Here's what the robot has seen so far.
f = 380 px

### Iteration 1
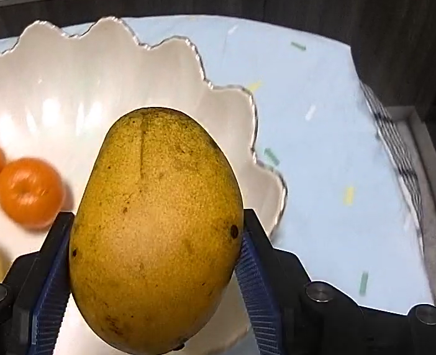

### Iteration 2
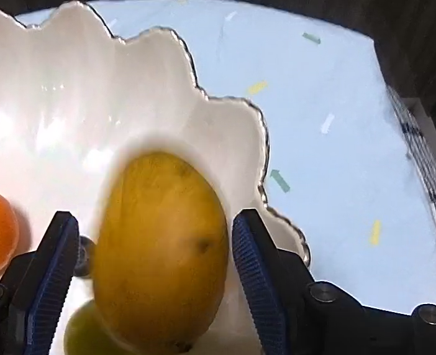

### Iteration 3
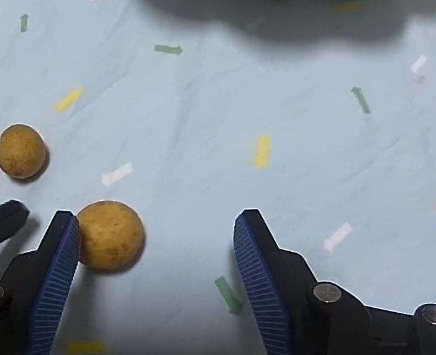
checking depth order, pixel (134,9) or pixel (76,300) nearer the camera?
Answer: pixel (76,300)
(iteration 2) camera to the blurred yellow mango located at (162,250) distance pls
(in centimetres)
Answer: approx. 8.9 centimeters
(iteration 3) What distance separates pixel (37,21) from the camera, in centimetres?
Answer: approx. 18.7 centimeters
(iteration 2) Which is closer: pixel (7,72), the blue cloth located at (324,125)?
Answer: pixel (7,72)
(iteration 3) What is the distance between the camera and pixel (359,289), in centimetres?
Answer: approx. 14.5 centimeters
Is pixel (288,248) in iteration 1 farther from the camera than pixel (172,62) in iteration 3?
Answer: yes
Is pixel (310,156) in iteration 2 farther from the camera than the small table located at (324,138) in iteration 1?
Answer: no
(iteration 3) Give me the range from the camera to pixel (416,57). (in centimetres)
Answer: approx. 19.1 centimeters
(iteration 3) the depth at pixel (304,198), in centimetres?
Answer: approx. 15.9 centimeters
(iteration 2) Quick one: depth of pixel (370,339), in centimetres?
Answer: approx. 7.3 centimeters
